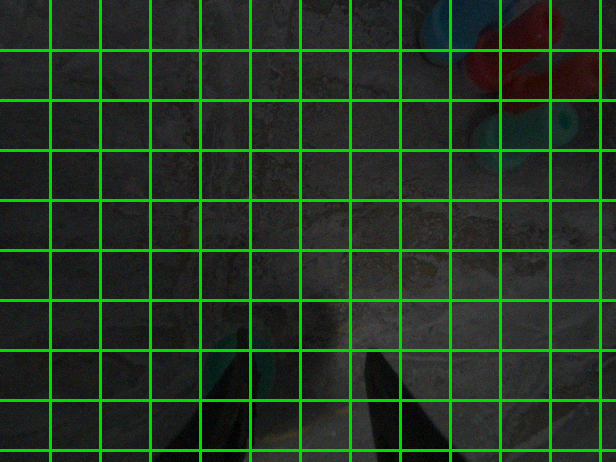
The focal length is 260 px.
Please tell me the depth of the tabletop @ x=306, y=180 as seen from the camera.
0.11 m
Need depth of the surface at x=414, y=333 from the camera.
0.12 m
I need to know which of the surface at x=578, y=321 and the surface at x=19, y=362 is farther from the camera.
the surface at x=578, y=321
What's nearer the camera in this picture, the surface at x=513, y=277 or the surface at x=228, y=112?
the surface at x=228, y=112
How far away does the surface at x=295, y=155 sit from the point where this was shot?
0.11 m
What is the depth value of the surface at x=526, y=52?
0.11 m
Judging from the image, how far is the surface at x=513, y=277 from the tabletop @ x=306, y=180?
0.12 m
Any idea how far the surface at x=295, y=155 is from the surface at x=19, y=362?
0.12 m
